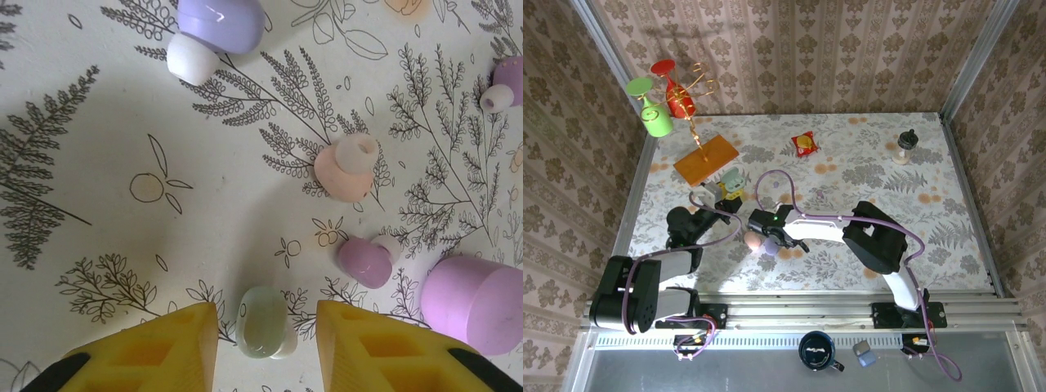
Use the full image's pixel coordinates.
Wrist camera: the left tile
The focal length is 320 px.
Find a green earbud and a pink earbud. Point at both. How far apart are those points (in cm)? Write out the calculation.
Green earbud: pixel (263, 321), depth ≈ 9.4 cm
Pink earbud: pixel (366, 261), depth ≈ 10.9 cm
Offset across the image ≈ 3.8 cm
Depth offset = 10.9 − 9.4 = 1.5 cm
Straight-line distance = √(offset across the image² + depth offset²) = √(3.8² + 1.5²) = 4.1 cm
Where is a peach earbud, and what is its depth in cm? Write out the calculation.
Location: (347, 167)
Opposite edges: (315, 160), (371, 171)
Size in the image = √((371 − 315)² + (171 − 160)²) = 57 px
Real size ≈ 1.8 cm
Depth = focal length × real size ÷ size in the image = 320 × 1.8 ÷ 57 = 10.1 cm
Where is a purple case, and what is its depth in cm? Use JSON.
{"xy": [478, 302], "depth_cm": 12.6}
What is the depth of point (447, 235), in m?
0.151
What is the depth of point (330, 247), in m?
0.117
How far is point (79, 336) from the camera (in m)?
0.082
